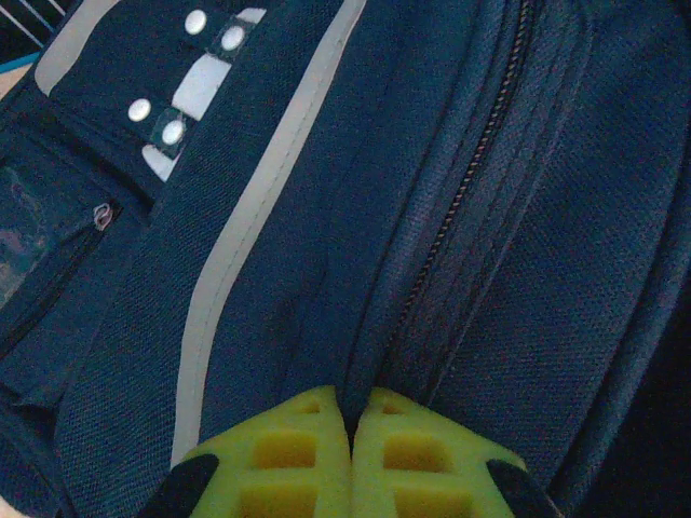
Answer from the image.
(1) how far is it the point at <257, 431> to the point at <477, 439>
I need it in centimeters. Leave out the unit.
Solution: 3.7
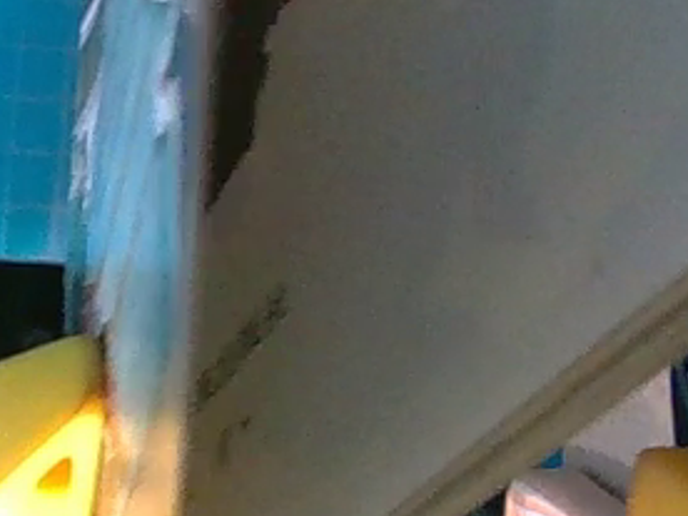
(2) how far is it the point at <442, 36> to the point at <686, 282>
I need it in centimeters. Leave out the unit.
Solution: 2.7
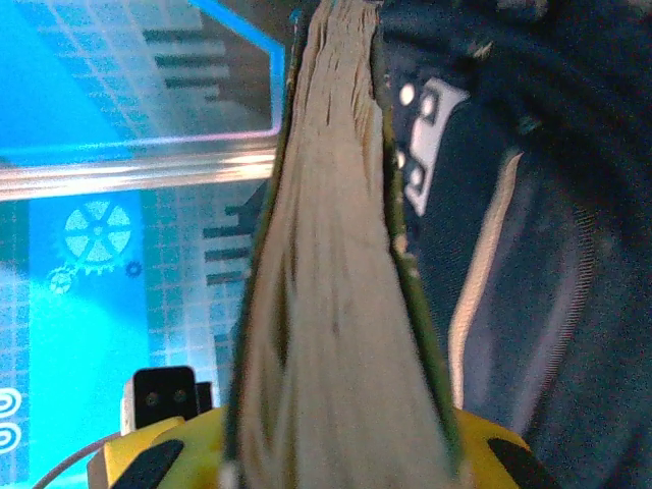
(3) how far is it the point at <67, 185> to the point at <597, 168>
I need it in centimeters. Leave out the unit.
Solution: 79.5
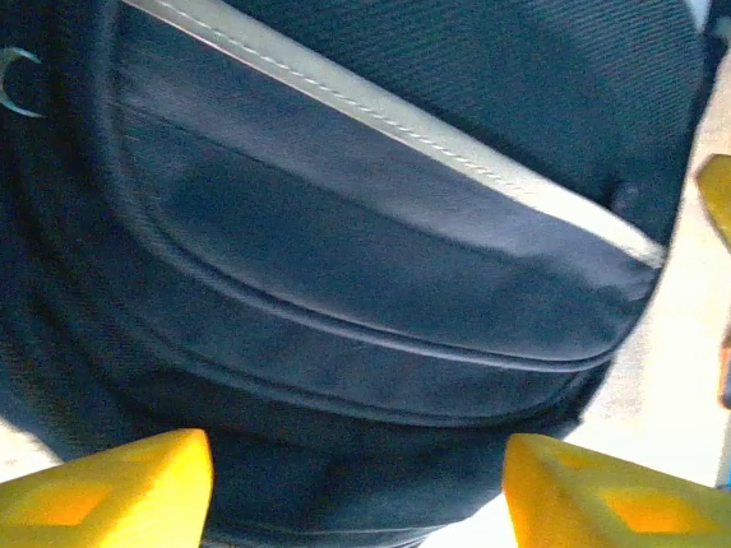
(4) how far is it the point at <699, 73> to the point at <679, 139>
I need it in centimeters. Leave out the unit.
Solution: 2.9
